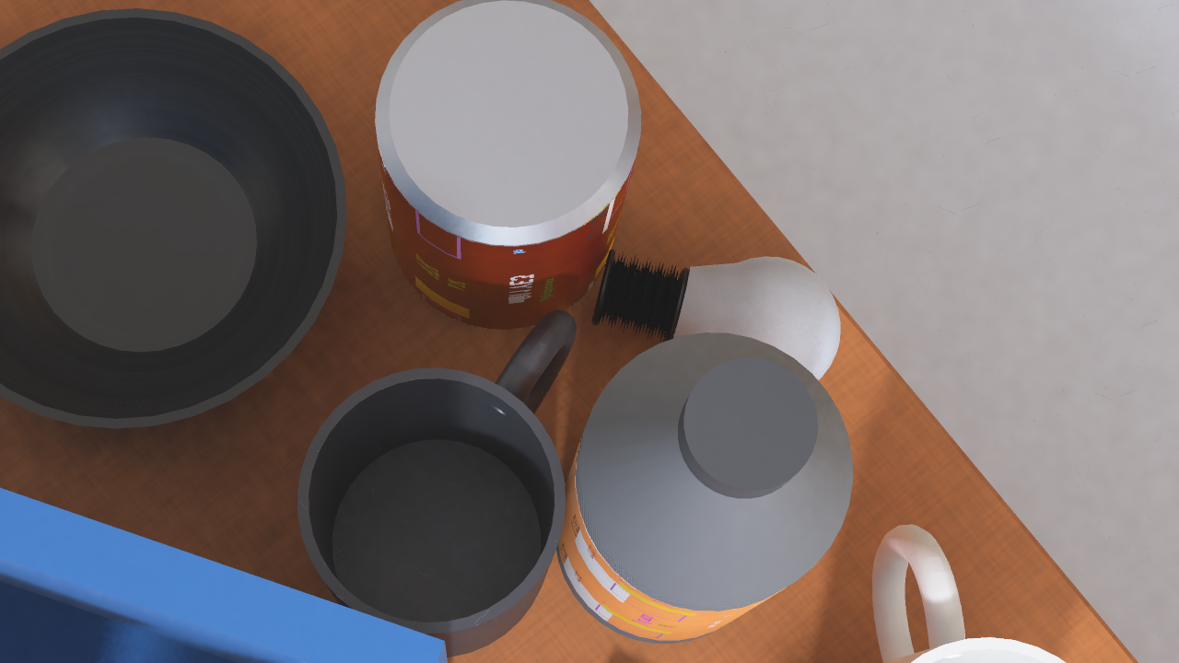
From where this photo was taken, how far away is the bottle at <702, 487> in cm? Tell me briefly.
Close to 45.5 centimetres.
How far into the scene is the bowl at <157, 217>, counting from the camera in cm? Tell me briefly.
63.8 centimetres or so.
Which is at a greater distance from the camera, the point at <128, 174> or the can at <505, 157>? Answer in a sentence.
The point at <128, 174> is further.
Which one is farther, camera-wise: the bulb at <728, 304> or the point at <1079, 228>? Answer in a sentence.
The point at <1079, 228>, it's more distant.
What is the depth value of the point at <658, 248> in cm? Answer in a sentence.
The depth is 65.0 centimetres.
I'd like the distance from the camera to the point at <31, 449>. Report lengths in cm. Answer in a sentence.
It's 62.3 centimetres away.
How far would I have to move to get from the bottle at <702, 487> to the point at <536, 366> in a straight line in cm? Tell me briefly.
Straight line: 10.6 centimetres.
